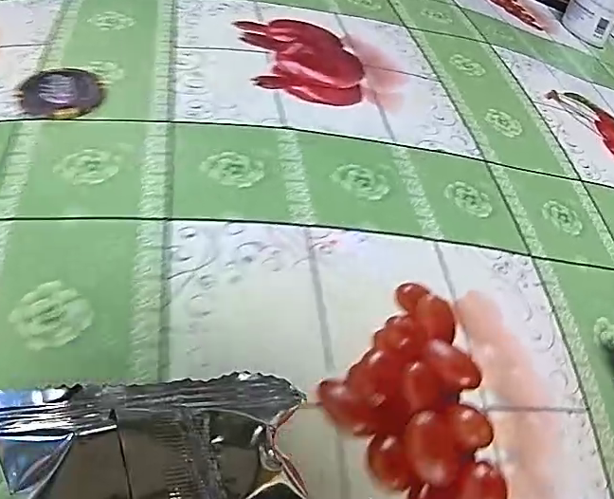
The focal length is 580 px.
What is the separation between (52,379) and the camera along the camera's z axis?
0.139 meters

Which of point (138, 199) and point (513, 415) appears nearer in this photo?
point (513, 415)

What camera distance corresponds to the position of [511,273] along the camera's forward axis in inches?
8.41

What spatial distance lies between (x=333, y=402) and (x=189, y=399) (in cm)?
5.1

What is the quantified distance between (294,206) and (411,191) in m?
0.053

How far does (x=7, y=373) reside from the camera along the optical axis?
0.137 m

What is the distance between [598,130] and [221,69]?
0.764 ft

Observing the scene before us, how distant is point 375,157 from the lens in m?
0.240

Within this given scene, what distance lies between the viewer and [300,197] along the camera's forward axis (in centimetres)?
21.0

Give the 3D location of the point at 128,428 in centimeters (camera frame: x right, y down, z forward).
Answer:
(-3.4, 3.4, 10.5)

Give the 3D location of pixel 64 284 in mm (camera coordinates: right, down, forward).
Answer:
(-71, 9, 162)

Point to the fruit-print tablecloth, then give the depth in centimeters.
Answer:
(218, 212), 19.6 centimeters

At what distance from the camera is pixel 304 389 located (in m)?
0.156

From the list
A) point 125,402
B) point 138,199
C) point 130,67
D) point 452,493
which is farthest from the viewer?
point 130,67

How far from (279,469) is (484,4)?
1.449 feet

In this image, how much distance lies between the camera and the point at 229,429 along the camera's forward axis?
0.371 ft

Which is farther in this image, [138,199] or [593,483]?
[138,199]

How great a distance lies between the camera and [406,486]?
0.469 ft
